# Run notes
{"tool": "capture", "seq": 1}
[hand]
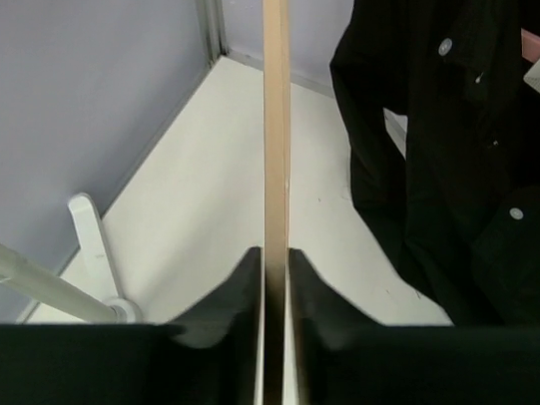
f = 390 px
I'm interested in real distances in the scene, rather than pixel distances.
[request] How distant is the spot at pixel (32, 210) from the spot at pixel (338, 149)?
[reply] Approximately 43.5 centimeters.
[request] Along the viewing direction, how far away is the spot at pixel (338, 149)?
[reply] Its depth is about 61.9 centimeters.
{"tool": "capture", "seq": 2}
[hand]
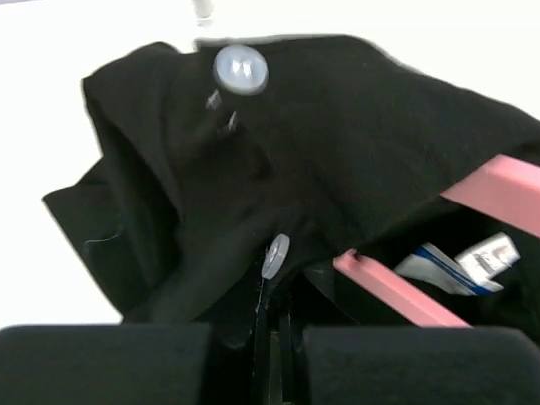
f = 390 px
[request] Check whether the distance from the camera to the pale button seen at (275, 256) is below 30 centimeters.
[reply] Yes
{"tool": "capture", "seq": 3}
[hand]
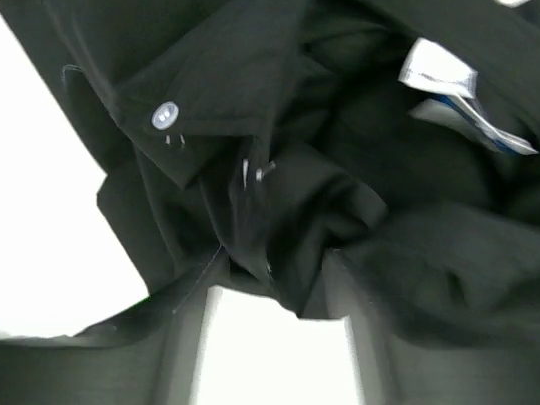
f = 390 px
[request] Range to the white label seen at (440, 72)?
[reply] The white label seen at (440, 72) sits about 20.4 centimeters away.
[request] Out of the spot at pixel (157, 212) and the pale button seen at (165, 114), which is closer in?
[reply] It looks like the pale button seen at (165, 114) is nearer.
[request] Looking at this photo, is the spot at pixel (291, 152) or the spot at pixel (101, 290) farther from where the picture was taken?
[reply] Probably the spot at pixel (101, 290).
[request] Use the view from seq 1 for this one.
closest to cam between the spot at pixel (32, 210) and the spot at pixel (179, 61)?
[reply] Closer: the spot at pixel (32, 210)
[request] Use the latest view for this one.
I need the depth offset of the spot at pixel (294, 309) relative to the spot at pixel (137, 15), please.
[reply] Around 3.6 centimeters, I think.
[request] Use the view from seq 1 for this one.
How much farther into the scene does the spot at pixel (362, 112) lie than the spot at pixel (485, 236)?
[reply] 6.3 centimeters more distance.
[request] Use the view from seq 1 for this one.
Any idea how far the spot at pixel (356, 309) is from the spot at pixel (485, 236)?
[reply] They're about 36.8 centimeters apart.
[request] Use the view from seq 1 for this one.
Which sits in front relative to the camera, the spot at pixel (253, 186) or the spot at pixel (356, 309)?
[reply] The spot at pixel (356, 309), I think.
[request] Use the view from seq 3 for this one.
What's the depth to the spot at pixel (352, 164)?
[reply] About 27.8 centimeters.
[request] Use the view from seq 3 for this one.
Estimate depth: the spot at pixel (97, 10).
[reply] Maybe 18.3 centimeters.
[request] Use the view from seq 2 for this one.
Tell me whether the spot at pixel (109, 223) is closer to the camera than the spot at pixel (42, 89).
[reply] Yes
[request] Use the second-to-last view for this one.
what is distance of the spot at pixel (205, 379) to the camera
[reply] Estimated at 3.2 centimeters.
